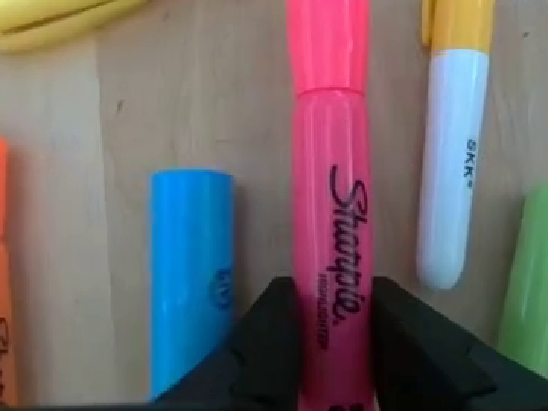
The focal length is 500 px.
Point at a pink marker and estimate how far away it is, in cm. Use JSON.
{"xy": [332, 160], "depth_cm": 9.4}
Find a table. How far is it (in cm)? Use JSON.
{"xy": [201, 55], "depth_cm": 11.8}
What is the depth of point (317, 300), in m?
0.09
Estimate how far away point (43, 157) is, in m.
0.12
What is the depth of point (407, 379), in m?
0.07
